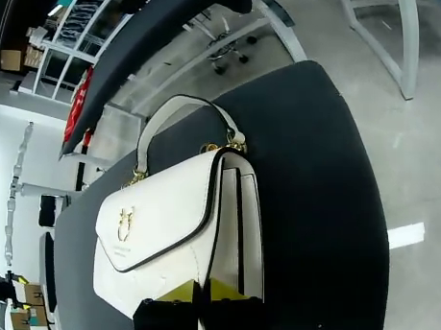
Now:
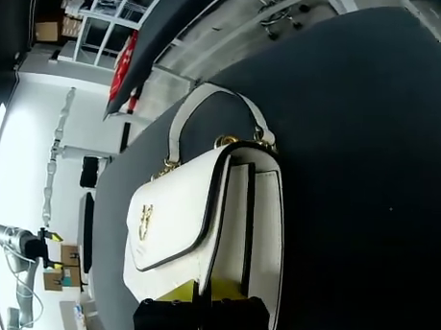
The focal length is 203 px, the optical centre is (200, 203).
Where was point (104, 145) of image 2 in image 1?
[60, 183]
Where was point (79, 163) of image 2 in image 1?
[37, 202]
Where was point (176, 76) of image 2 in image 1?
[127, 113]
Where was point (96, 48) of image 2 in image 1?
[55, 80]
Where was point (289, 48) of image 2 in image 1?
[196, 124]
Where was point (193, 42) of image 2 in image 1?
[145, 77]
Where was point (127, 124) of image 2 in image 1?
[81, 163]
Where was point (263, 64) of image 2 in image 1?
[176, 140]
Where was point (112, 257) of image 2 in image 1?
[75, 297]
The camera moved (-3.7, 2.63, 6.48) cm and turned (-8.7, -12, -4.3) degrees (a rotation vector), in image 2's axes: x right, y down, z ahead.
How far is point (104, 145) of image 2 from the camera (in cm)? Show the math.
Match in image 1: (60, 183)
Lens distortion: too large to triangulate
Estimated depth ≈ 314.6 cm
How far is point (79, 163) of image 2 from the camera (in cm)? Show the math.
Match in image 1: (37, 202)
Lens distortion: too large to triangulate
Estimated depth ≈ 279.1 cm
